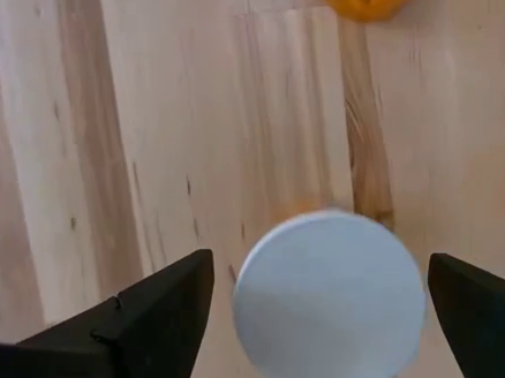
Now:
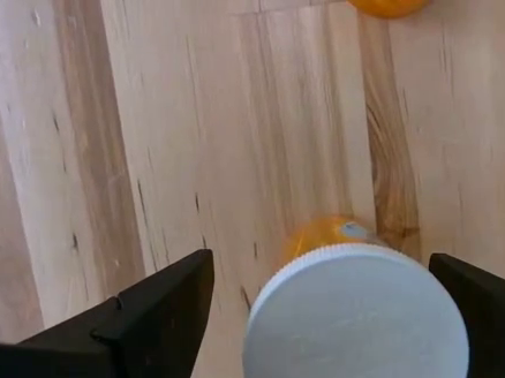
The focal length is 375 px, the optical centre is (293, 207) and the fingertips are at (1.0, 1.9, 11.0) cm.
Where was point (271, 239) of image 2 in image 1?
[257, 220]
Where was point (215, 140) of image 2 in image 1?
[207, 127]
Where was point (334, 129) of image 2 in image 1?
[316, 121]
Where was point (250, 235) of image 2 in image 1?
[238, 217]
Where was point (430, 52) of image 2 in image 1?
[402, 53]
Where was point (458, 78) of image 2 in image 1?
[426, 77]
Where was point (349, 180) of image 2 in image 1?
[330, 168]
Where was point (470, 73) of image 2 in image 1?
[437, 72]
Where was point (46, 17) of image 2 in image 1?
[50, 10]
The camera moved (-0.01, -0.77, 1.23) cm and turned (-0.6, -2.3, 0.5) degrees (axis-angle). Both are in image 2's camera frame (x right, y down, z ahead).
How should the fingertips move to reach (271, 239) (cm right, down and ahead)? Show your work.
Match in image 1: (257, 220)
Lens distortion: small
With the camera's turn undone = (257, 220) rotated by (0.6, 2.3, -0.5) degrees = (272, 216)
Shift in y = 216 - 239 = -23 px
Pixels from centre = 216 - 207 = 9 px
Depth = (focal length * move down - pixels from centre * move ahead) / shift = (375 * (-0.77) - 9 * 1.23) / (-23) = (-288.75 - 11.07) / (-23) = -299.82 / (-23) = 13.0 cm
Right of the camera = (x - centre x) * depth / focal length = (271 - 293) * 13.0 / 375 = -0.8 cm
Down from the camera = (y - centre y) * depth / focal length = (239 - 207) * 13.0 / 375 = 1.1 cm
Offset = (right, down, depth) - fingertips = (-0.8, 1.1, 13.0) - (1.0, 1.9, 11.0) = (-1.8, -0.8, 2.0) cm
Would the fingertips close on that exact spot? no
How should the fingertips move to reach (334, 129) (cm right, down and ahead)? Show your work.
Match in image 1: (316, 121)
Lens distortion: small
With the camera's turn undone = (316, 121) rotated by (0.6, 2.3, -0.5) degrees = (330, 116)
Shift in y = 116 - 129 = -13 px
Pixels from centre = 116 - 207 = -91 px
Depth = (focal length * move down - pixels from centre * move ahead) / shift = (375 * (-0.77) - (-91) * 1.23) / (-13) = (-288.75 - (-111.93)) / (-13) = -176.82 / (-13) = 13.6 cm
Right of the camera = (x - centre x) * depth / focal length = (334 - 293) * 13.6 / 375 = 1.5 cm
Down from the camera = (y - centre y) * depth / focal length = (129 - 207) * 13.6 / 375 = -2.8 cm
Offset = (right, down, depth) - fingertips = (1.5, -2.8, 13.6) - (1.0, 1.9, 11.0) = (0.5, -4.7, 2.6) cm
Would the fingertips close on that exact spot? no
